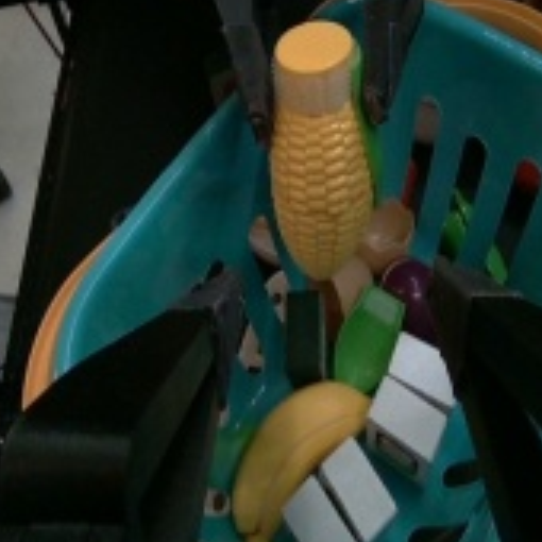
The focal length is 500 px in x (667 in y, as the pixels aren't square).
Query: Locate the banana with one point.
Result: (282, 470)
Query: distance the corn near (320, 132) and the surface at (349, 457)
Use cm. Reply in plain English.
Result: Around 13.6 centimeters.
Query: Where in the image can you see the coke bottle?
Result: This photo doesn't show any coke bottle.
